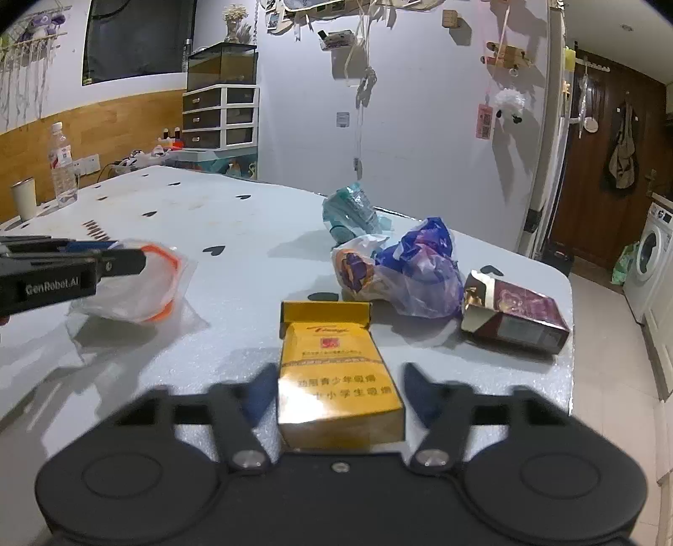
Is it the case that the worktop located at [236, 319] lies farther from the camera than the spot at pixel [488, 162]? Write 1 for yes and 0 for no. 0
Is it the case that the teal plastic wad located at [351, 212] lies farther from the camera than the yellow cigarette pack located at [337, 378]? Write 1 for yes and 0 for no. 1
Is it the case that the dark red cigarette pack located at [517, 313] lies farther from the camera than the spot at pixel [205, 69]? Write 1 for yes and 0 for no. 0
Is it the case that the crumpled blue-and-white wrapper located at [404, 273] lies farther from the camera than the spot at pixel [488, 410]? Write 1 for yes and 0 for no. 1
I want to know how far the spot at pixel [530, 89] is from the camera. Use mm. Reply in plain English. In this image, the depth of the spot at pixel [530, 89] is roughly 610 mm.
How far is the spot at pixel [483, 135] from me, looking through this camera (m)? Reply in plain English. The spot at pixel [483, 135] sits 0.754 m from the camera.
